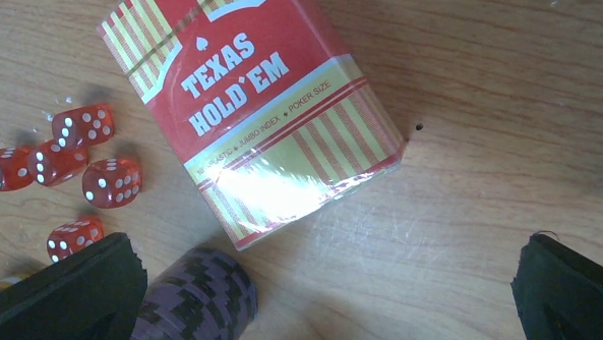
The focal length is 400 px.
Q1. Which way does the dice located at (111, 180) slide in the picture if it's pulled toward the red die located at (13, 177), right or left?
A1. left

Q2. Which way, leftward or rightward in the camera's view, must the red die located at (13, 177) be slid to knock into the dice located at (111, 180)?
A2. rightward

